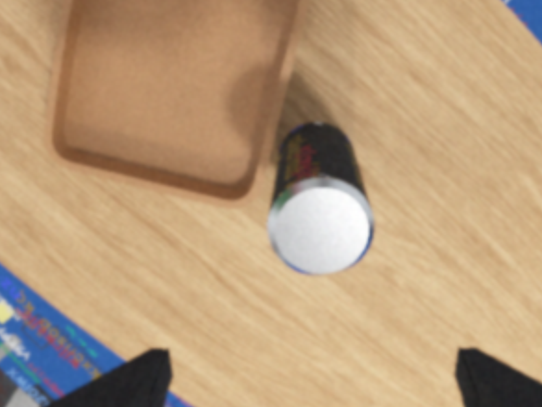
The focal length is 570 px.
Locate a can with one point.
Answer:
(319, 202)

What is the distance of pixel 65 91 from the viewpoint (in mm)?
386

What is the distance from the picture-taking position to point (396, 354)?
1.499 ft

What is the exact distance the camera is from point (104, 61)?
0.383m

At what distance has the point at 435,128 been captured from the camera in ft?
1.276

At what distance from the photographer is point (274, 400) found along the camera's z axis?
0.480 m

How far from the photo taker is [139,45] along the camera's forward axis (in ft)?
1.240

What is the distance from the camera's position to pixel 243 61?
37.8 centimetres

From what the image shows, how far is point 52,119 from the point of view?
0.377 metres
